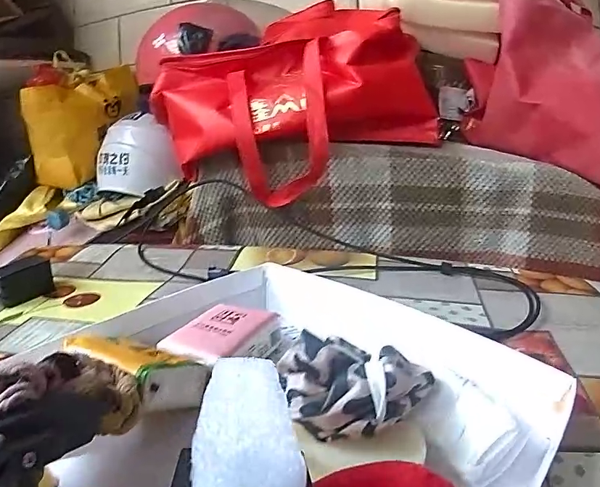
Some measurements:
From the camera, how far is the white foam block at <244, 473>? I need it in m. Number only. 0.078
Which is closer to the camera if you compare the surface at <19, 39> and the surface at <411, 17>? surface at <411, 17>
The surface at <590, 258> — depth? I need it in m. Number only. 0.507
